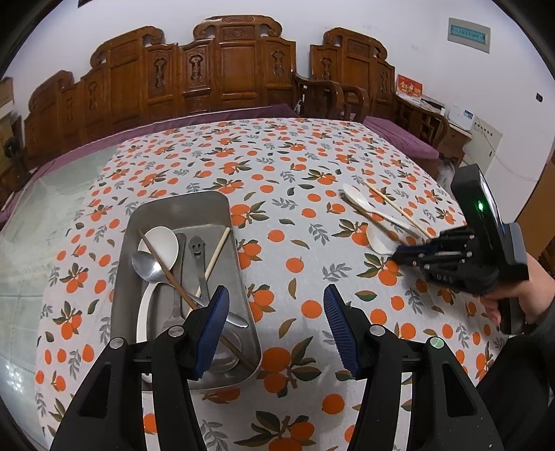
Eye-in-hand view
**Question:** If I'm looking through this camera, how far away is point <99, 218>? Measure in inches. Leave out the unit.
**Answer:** 10.7

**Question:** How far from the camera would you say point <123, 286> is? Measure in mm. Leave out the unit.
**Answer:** 161

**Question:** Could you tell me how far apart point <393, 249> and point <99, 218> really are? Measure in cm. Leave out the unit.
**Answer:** 47.3

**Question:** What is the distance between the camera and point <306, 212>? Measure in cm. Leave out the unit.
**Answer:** 30.7

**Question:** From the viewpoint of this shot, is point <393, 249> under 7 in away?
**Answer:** No.

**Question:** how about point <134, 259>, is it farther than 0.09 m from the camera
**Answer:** Yes.

